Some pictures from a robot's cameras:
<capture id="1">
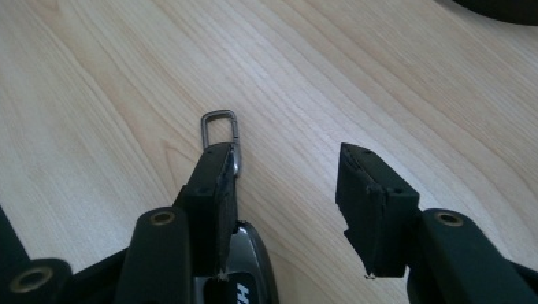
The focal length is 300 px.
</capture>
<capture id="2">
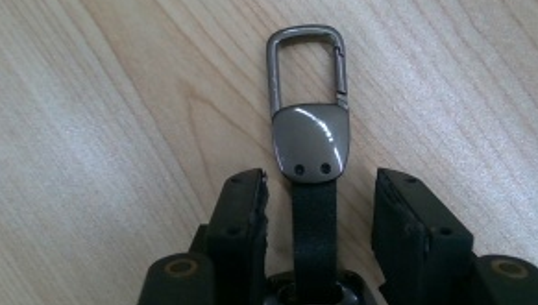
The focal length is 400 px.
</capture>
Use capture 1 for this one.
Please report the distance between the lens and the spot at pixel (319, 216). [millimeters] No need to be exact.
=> 162
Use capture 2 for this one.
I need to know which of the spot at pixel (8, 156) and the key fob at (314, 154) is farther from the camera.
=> spot at pixel (8, 156)
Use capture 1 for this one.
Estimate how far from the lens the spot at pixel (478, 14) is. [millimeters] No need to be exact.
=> 189
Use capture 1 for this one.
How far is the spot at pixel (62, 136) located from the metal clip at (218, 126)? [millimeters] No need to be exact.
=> 101
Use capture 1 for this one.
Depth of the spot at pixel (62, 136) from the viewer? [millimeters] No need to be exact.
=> 185
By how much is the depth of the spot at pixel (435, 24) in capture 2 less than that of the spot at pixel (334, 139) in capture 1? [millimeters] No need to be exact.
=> 62
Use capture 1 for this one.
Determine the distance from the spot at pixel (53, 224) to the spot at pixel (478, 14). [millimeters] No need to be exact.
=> 289
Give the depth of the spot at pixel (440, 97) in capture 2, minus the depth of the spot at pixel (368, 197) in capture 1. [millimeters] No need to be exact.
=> 31
